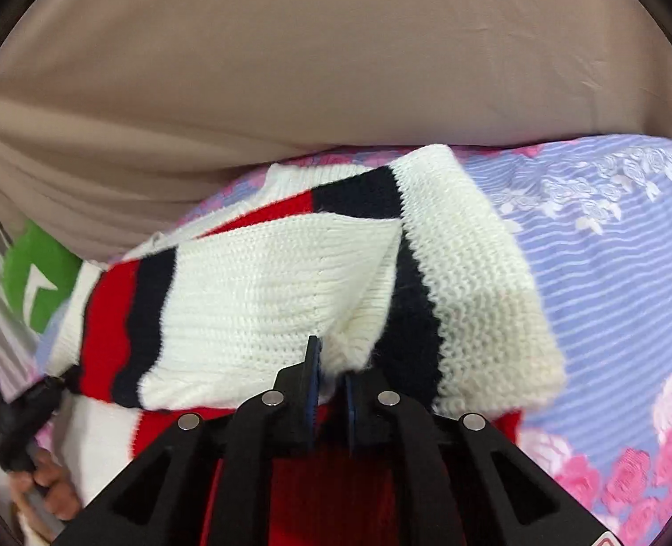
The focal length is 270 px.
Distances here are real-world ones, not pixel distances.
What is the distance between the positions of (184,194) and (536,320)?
36.3 centimetres

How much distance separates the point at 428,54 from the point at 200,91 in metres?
0.170

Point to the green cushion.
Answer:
(38, 282)

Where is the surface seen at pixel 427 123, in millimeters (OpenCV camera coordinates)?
(74, -122, 190)

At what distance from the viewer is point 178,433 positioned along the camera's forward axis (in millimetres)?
60

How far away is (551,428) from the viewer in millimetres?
91

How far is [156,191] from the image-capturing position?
271mm

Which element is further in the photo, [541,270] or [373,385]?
[541,270]

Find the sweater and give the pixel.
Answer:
(264,290)

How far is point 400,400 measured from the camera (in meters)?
0.079

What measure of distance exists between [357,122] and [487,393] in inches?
7.99

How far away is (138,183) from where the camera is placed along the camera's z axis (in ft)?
0.825

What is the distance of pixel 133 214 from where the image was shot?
13.29 inches

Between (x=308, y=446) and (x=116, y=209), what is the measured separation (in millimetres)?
445

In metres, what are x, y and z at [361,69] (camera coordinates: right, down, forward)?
(0.017, -0.144, 0.155)

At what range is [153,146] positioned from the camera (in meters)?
0.198

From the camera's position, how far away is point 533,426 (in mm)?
98

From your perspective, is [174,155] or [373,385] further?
[174,155]

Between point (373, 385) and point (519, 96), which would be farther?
point (519, 96)
